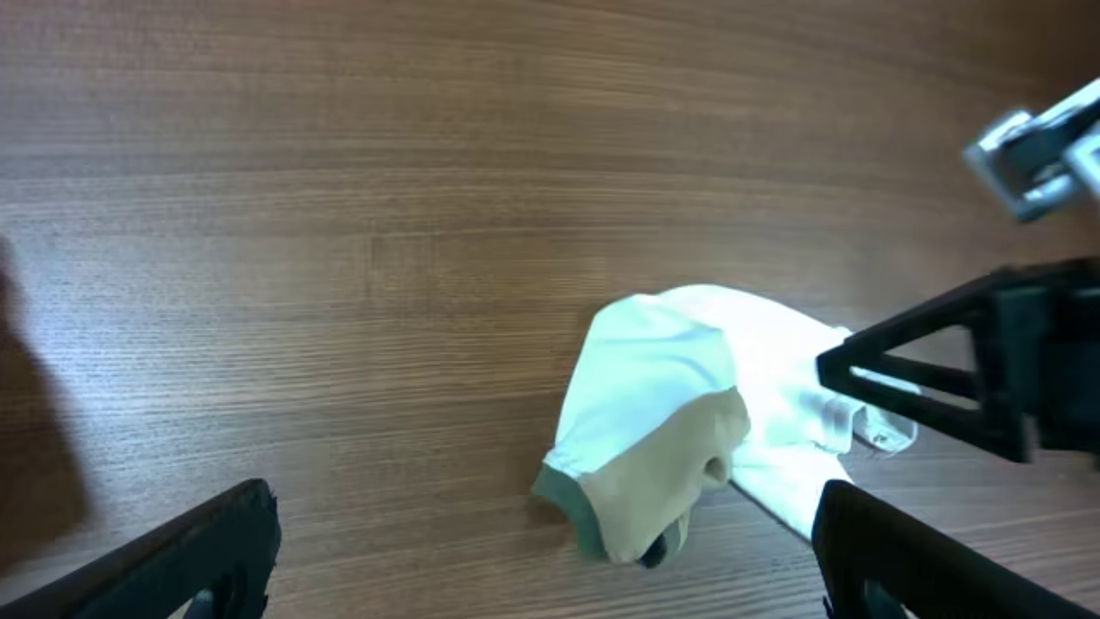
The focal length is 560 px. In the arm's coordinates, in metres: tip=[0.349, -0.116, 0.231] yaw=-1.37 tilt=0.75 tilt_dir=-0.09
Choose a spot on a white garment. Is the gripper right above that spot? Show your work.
White garment: at (696, 341)
Going straight down, the gripper lands at: (441, 470)
Error right in the picture ≈ 0.146 m
Error up in the picture ≈ 0.077 m
Picture right, in the arm's axes = (cos(yaw), sin(yaw)) = (cos(-1.37), sin(-1.37)) = (0.199, -0.980)
Picture up, in the arm's axes = (-sin(yaw), cos(yaw)) = (0.980, 0.199)
Move = error right × picture right + error up × picture up = 0.146 × (0.199, -0.980) + 0.077 × (0.980, 0.199) = (0.105, -0.128) m
Target = tip + move = (0.349, -0.116) + (0.105, -0.128) = (0.454, -0.244) m
Length of the move = √(0.105² + (-0.128)²) = 0.166 m
Lined up (within 0.02 m)? 0.166 ≥ 0.02, so no
